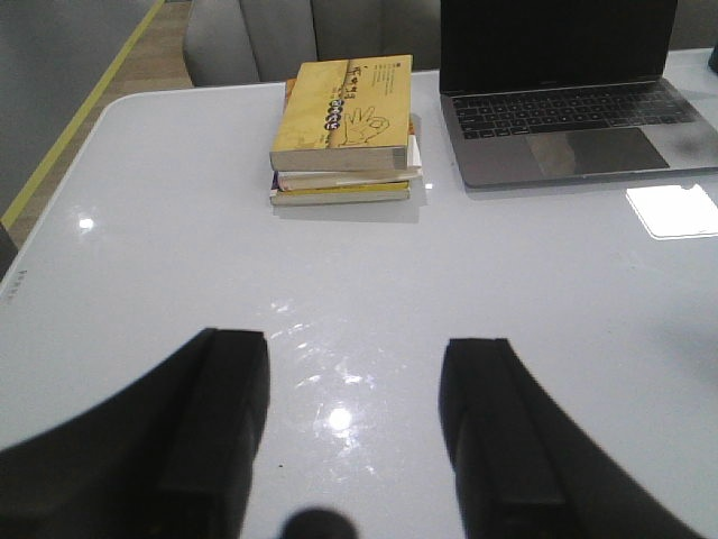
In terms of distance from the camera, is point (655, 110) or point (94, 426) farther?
point (655, 110)

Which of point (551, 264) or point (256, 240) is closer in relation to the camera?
point (551, 264)

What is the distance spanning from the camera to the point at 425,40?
988 mm

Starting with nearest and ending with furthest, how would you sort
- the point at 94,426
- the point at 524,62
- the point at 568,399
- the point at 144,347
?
the point at 94,426 → the point at 568,399 → the point at 144,347 → the point at 524,62

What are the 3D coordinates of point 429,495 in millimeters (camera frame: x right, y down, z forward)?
(46, 167, 368)

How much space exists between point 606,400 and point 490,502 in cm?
38.5

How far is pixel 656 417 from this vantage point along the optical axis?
399 millimetres

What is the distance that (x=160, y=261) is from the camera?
55.4 cm

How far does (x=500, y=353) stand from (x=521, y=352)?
1.189 feet

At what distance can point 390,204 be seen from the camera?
1.965 feet

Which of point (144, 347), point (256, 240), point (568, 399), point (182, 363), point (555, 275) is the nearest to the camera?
point (182, 363)

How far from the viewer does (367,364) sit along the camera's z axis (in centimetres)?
44.7

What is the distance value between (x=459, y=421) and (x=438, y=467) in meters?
0.32

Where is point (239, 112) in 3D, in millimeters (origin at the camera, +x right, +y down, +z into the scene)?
(-168, -183, 769)

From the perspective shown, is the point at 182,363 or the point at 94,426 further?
the point at 182,363

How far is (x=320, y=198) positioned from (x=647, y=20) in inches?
19.17

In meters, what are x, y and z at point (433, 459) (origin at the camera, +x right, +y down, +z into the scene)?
(0.051, 0.150, 0.385)

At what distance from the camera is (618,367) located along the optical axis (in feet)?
1.41

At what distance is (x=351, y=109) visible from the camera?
62.4cm

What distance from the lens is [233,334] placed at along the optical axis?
0.11 metres

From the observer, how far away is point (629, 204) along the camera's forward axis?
22.50 inches

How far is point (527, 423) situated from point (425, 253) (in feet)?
1.50

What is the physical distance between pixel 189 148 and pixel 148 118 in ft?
0.37
